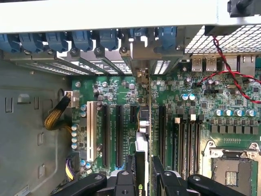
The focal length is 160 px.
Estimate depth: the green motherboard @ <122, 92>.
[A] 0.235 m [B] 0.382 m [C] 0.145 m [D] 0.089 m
[A]
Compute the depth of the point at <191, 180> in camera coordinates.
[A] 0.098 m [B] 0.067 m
[A]
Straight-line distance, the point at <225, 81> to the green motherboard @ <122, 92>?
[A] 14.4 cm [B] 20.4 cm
[A]
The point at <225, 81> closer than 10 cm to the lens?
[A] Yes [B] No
[B]
